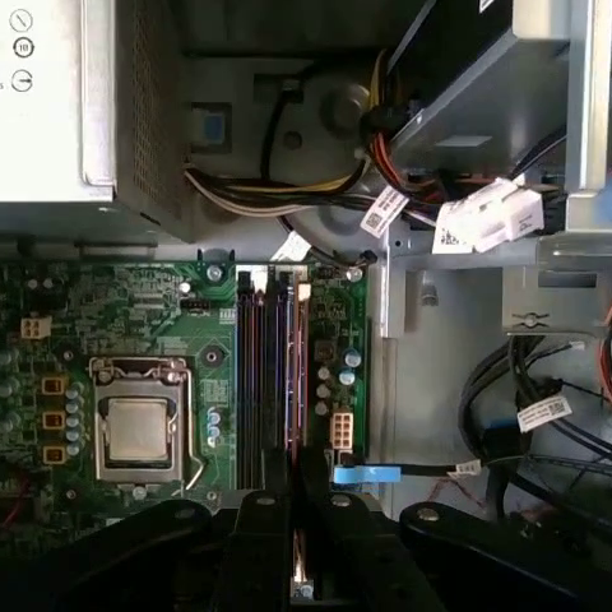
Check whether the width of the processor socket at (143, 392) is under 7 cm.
Yes.

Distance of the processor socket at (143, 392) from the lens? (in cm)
26.1 cm, roughly.

